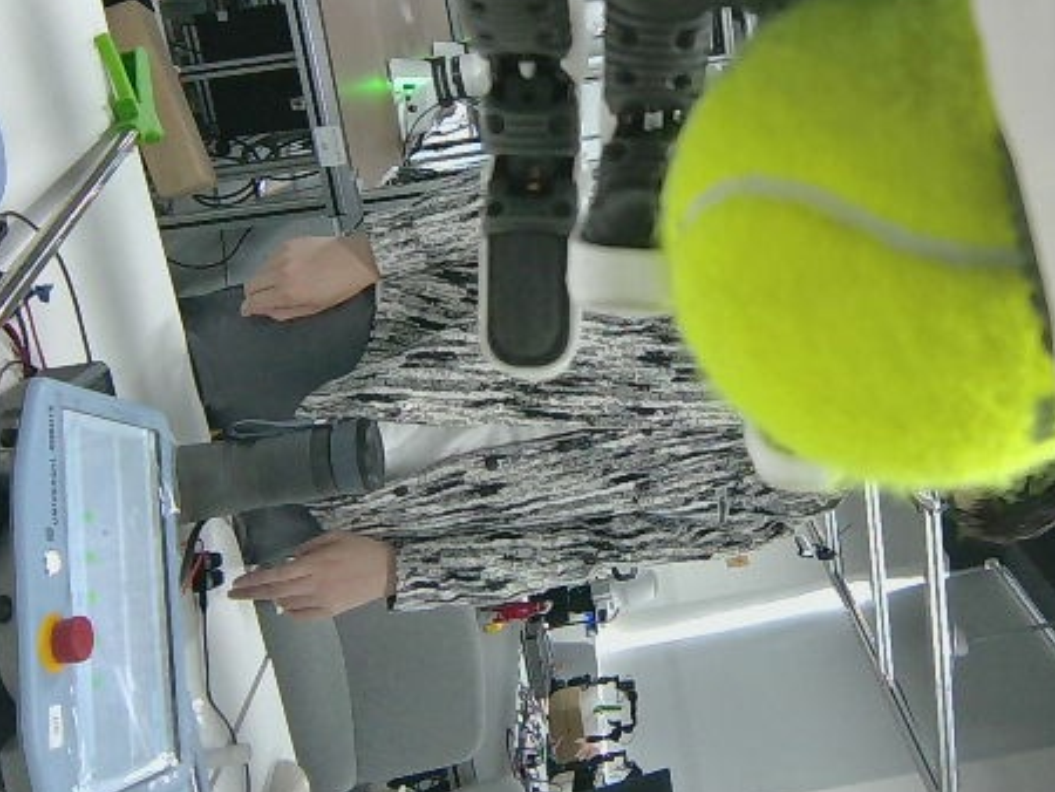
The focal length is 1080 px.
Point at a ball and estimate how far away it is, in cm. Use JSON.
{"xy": [868, 235], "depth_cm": 9.8}
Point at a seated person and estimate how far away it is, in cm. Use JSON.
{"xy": [390, 422], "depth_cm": 103.5}
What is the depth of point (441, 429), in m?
1.039
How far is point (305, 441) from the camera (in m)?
0.978
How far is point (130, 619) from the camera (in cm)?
77.9
